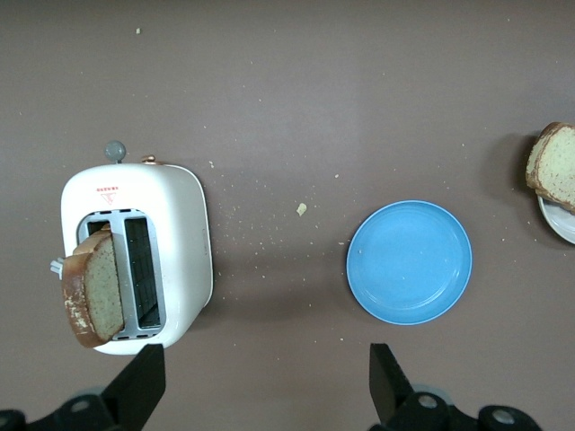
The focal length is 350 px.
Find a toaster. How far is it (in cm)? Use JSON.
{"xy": [150, 201], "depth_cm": 38.3}
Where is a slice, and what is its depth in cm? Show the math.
Location: (91, 286)
Edge pixels: (84, 241), (99, 344)
Span in pixels = sqrt((99 - 84)**2 + (344 - 241)**2) = 104 px
Actual span ~ 10.3 cm
Depth = focal length * actual span / span in pixels = 350 * 10.3 / 104 = 34.7 cm
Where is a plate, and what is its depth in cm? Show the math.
Location: (410, 259)
Edge pixels: (347, 262), (471, 262)
Span in pixels = 471 - 347 = 124 px
Actual span ~ 19.5 cm
Depth = focal length * actual span / span in pixels = 350 * 19.5 / 124 = 55.0 cm
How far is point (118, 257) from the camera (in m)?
0.392
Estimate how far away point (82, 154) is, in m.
0.531
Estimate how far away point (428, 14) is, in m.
0.522
